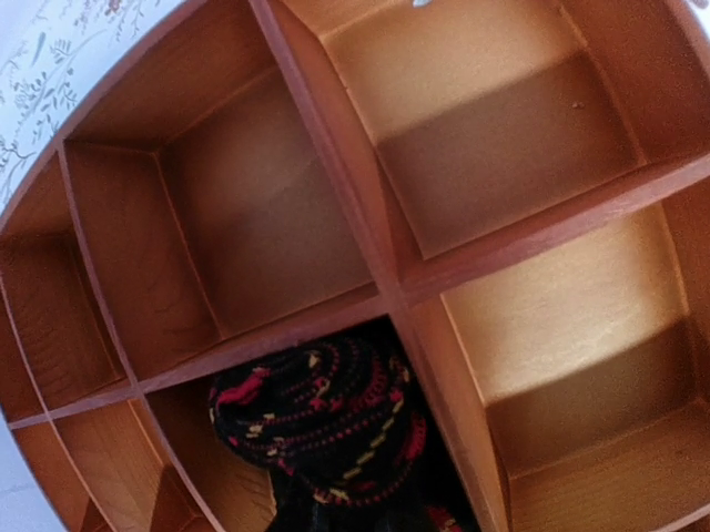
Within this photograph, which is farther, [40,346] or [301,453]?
[40,346]

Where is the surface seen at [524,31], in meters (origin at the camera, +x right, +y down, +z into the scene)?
(0.051, -0.067, 0.089)

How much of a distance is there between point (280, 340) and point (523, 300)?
0.229 feet

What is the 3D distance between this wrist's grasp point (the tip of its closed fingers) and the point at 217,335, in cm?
6.5

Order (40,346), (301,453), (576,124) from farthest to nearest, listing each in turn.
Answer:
(40,346) > (576,124) > (301,453)

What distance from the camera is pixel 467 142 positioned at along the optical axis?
0.101 m

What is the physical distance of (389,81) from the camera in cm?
10.5

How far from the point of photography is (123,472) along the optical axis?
0.126m

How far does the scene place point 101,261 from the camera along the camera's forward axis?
0.095 m

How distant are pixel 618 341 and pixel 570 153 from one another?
0.193 ft

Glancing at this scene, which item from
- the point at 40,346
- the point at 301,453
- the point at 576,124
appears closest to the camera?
the point at 301,453

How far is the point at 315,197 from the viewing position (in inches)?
4.46

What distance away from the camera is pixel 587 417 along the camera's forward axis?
101mm

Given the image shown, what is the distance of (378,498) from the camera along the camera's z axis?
0.063 metres

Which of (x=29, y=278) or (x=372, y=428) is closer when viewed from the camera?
(x=372, y=428)

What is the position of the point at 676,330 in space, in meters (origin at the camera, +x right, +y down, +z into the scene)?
(0.103, 0.022, 0.088)

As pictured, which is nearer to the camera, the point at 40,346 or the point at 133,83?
the point at 133,83

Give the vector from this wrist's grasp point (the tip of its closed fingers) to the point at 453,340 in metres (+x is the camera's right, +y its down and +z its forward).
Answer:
(0.028, -0.029, 0.008)

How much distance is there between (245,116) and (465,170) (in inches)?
2.84

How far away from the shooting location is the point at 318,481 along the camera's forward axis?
6.5cm

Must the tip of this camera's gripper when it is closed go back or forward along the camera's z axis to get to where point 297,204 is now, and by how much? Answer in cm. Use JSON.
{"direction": "forward", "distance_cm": 2.2}

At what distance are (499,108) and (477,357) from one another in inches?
2.92

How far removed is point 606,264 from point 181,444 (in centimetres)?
13.4

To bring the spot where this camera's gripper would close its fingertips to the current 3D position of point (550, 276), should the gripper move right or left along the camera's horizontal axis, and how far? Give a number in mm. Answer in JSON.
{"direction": "right", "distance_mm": 57}

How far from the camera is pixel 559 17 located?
8.5 centimetres

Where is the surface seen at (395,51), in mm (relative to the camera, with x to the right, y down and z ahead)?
(13, -63, 102)
